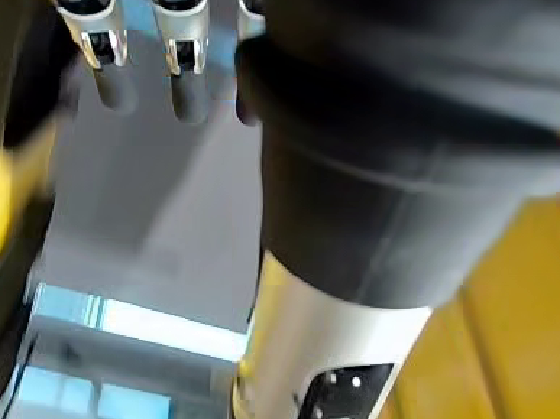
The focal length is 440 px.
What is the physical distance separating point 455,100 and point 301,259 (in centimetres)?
4.8

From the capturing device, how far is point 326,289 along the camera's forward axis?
99 mm

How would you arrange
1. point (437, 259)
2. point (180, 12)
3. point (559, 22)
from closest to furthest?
point (559, 22) → point (437, 259) → point (180, 12)

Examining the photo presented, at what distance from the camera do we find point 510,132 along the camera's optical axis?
0.064 m

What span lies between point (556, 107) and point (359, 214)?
3.1cm

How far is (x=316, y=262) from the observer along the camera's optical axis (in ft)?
0.313

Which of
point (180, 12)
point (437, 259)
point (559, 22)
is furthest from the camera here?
point (180, 12)

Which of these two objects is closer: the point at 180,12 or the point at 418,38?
the point at 418,38

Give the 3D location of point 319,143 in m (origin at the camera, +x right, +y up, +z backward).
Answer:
(0.006, 0.010, -0.067)

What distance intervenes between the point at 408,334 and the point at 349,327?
0.017 metres

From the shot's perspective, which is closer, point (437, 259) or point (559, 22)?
point (559, 22)

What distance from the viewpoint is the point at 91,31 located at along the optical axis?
0.485 ft

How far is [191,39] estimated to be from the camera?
16.4 centimetres

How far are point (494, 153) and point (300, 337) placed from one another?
0.217ft

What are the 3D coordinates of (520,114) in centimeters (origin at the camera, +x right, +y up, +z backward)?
(3.4, 1.3, -6.5)

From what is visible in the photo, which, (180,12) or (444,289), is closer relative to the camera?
(444,289)

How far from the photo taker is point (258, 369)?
127 mm

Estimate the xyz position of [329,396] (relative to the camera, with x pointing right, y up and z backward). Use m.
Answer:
(0.013, -0.051, -0.119)

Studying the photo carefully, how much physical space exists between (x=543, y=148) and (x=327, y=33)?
0.116 ft

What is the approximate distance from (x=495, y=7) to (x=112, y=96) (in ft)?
0.509

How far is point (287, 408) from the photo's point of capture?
0.413 feet

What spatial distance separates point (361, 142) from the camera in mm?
64

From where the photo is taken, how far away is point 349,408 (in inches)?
4.79
